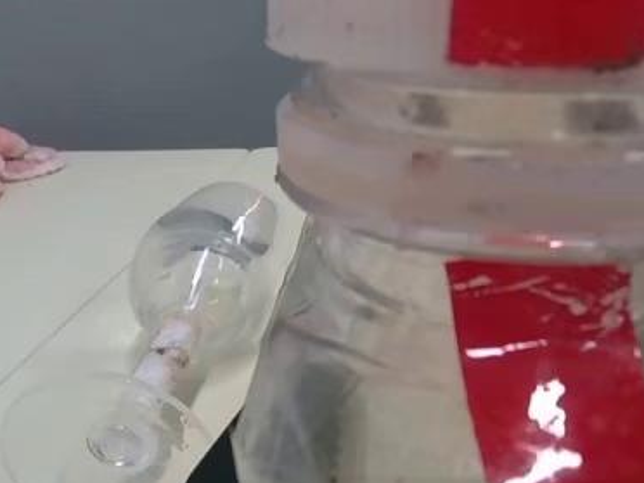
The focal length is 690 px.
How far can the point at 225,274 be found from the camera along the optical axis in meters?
0.33

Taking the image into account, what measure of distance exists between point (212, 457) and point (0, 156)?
643 mm

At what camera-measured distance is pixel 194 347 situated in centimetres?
29.8

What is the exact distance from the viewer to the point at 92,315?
1.274ft

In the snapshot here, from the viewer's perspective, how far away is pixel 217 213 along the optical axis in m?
0.35

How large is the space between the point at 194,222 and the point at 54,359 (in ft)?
0.32

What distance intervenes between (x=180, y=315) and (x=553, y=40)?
0.26 m

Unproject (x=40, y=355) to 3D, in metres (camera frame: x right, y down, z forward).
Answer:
(-0.139, 0.058, 0.357)

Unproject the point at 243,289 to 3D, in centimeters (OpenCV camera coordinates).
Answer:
(-3.7, 2.4, 33.7)

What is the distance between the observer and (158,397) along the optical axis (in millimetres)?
244

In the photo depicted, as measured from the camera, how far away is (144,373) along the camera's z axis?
10.56 inches

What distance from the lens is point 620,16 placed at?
0.07m

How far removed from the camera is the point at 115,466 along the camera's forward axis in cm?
25.7

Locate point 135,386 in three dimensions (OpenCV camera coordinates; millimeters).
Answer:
(-64, 51, 244)

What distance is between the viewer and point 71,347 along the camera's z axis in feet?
1.18

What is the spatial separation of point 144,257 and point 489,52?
0.938 feet
